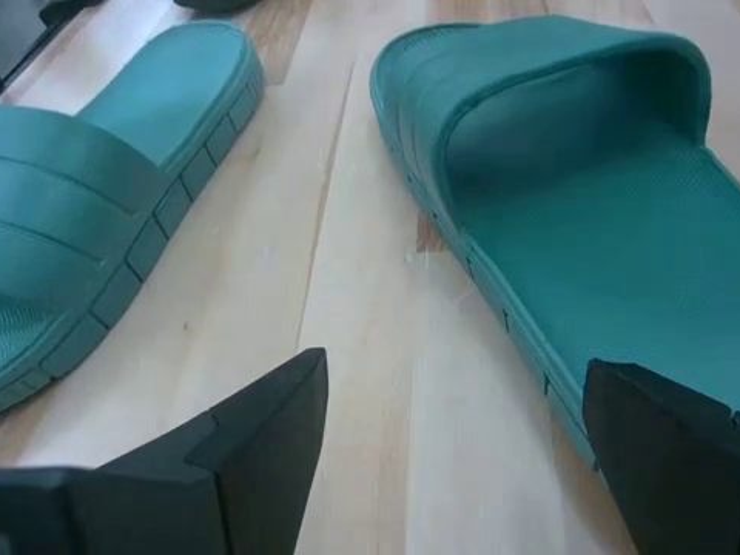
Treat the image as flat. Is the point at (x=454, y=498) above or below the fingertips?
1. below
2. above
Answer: 1
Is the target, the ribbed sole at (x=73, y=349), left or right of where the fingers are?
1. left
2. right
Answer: 1
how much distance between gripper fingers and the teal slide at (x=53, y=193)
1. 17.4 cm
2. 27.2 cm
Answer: 1
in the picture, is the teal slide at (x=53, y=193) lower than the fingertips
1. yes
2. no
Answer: 2
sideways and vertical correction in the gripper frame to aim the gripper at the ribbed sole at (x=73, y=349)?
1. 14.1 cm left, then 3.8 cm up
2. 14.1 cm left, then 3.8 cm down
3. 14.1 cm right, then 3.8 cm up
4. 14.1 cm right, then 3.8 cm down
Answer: 2
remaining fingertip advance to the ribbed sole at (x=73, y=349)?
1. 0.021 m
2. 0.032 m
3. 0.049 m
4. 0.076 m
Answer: 4
